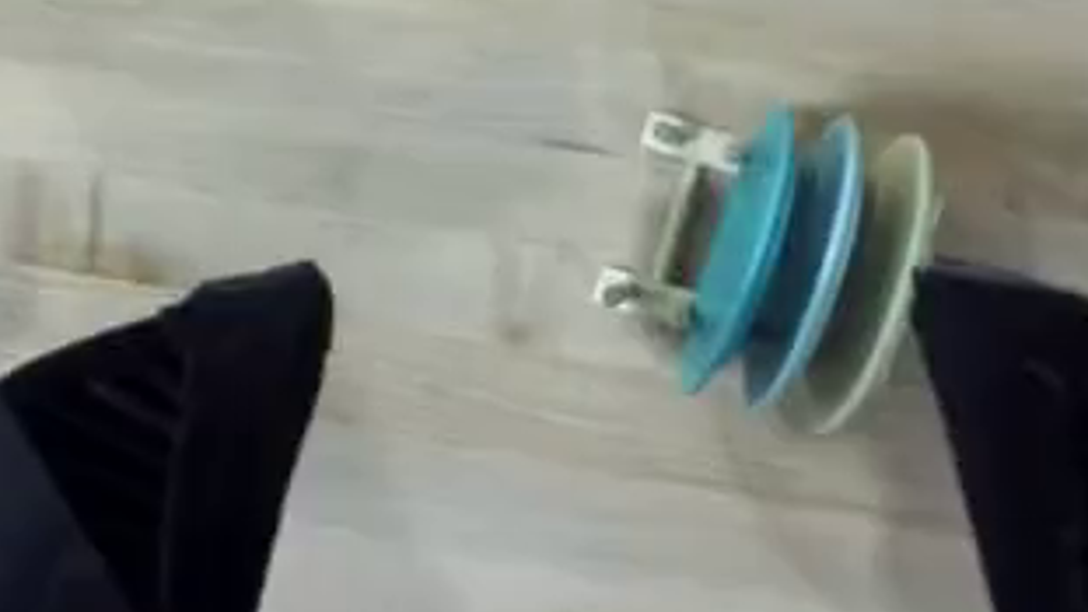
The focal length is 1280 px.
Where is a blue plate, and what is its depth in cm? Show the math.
Pixel: (757, 204)
Edges: (695, 388), (791, 114)
Size in the image = sqrt((791 - 695)**2 + (388 - 114)**2) = 290 px
Real size ~ 10.8 cm
Depth = focal length * real size / size in the image = 1280 * 10.8 / 290 = 47.7 cm
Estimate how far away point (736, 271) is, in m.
0.46
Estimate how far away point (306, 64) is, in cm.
56.9
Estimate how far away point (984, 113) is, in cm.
53.3
